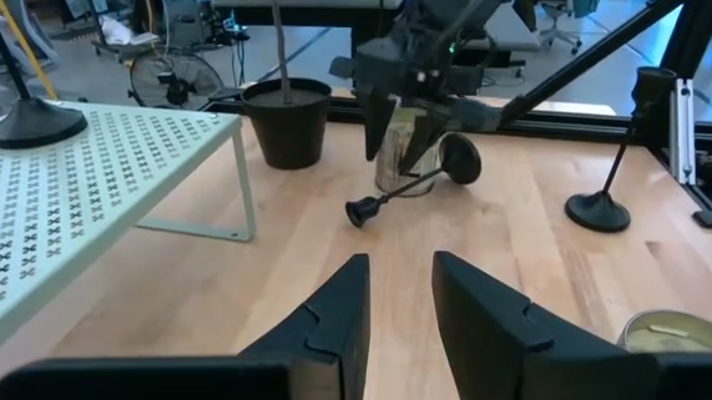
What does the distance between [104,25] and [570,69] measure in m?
4.501

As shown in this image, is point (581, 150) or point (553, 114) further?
point (553, 114)

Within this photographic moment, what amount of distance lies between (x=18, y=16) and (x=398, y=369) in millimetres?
3464

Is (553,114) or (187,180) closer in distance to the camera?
(187,180)

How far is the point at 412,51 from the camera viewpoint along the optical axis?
0.340 metres

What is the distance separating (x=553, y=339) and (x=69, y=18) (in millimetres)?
5988

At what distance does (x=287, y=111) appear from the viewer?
0.496 m

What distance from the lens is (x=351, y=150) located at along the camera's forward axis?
611mm

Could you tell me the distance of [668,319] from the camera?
0.239 metres

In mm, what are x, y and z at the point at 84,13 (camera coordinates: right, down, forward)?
(-3117, -2145, 4578)

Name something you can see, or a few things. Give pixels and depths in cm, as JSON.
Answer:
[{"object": "black plant pot", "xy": [287, 125], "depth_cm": 51.2}]

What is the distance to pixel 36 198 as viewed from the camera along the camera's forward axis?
0.844 feet

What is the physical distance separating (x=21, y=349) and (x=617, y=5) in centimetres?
507.8

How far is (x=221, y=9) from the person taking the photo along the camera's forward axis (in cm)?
101.5

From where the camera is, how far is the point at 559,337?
61 mm

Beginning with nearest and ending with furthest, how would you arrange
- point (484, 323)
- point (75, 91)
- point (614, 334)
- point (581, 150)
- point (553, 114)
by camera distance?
1. point (484, 323)
2. point (614, 334)
3. point (581, 150)
4. point (553, 114)
5. point (75, 91)

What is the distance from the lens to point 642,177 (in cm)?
54.2

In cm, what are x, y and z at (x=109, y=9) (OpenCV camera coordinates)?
(-244.2, -188.6, 394.7)
